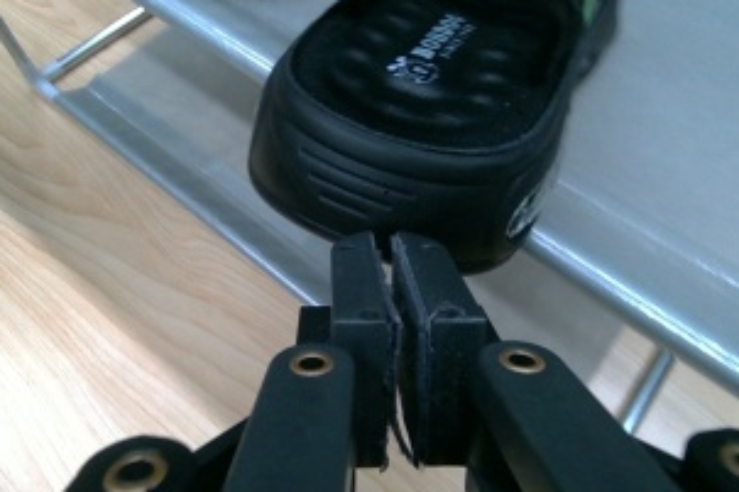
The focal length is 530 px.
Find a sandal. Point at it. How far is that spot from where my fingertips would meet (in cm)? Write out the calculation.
Where the fingertips would meet: pixel (381, 268), depth ≈ 11.2 cm
Sandal: pixel (414, 108), depth ≈ 10.6 cm
Forward = object depth - fingertip depth = 10.6 - 11.2 = -0.6 cm
Right of the fingertips ≈ 0.6 cm
Down from the fingertips ≈ -3.2 cm
Distance = √(forward² + right² + down²) = √((-0.6)² + 0.6² + (-3.2)²) = 3.3 cm
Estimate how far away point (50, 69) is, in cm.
42.5
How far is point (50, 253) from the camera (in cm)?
35.4
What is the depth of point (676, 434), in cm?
29.2
